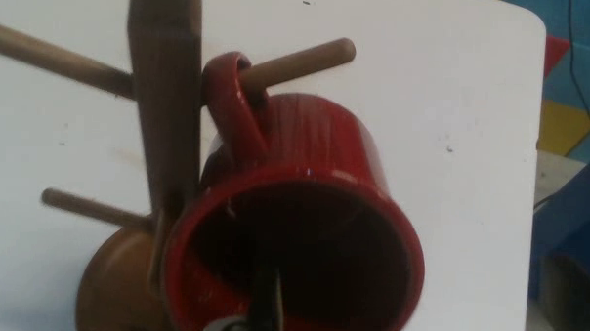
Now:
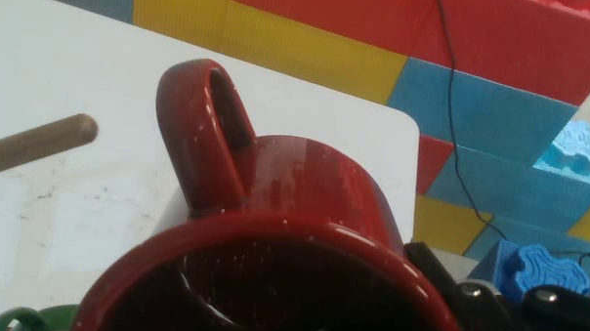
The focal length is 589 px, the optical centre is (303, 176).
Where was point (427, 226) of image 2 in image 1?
hidden
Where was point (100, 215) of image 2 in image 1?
hidden
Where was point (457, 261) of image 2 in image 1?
[558, 163]
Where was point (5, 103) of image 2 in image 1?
hidden
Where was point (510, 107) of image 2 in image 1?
out of view
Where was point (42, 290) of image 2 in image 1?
hidden
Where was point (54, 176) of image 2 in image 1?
hidden
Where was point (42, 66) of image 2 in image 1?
out of view
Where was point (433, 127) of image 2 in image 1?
[549, 23]
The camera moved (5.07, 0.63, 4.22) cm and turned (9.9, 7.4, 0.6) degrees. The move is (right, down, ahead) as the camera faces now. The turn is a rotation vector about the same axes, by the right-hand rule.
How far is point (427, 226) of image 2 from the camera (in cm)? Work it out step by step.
In image 1: hidden, so can't triangulate
Depth by eye ≈ 127.3 cm
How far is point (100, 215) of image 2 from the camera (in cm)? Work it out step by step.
In image 1: hidden, so can't triangulate
Depth by eye ≈ 50.6 cm
